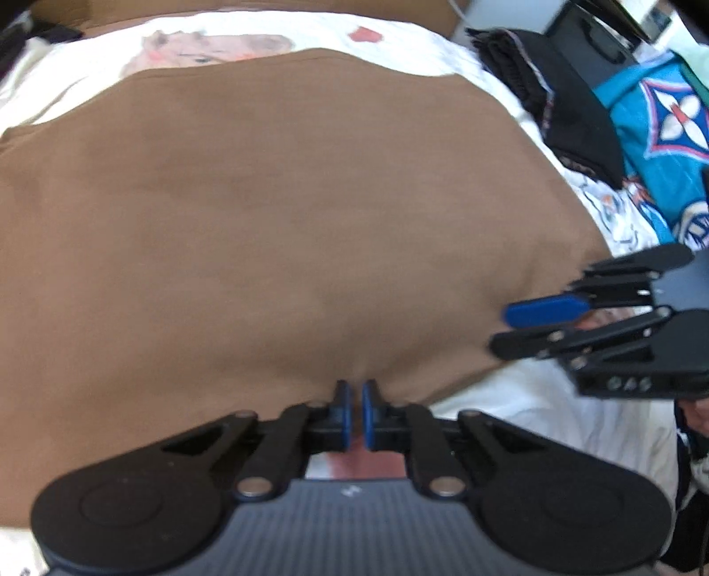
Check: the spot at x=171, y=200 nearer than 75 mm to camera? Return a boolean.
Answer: false
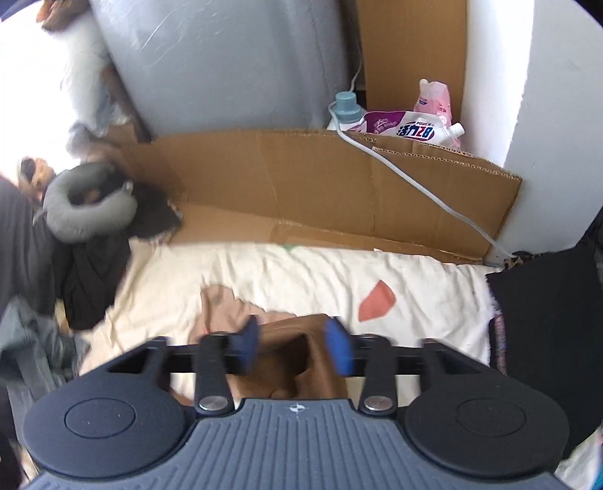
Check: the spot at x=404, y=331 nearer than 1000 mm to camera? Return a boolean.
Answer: true
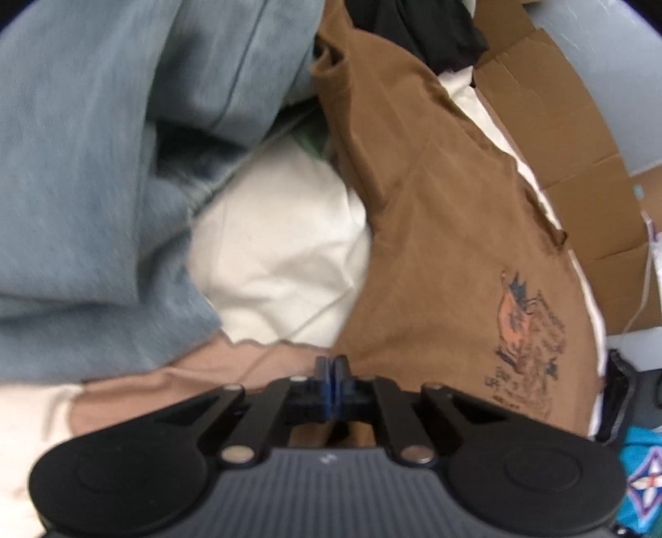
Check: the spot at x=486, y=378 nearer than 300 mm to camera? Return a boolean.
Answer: true
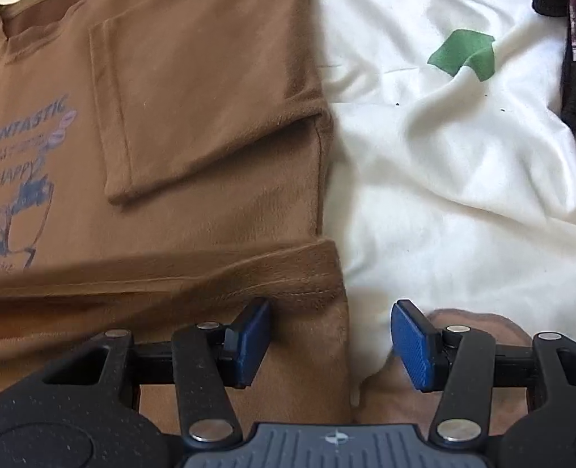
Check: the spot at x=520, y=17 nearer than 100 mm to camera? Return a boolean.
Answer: false
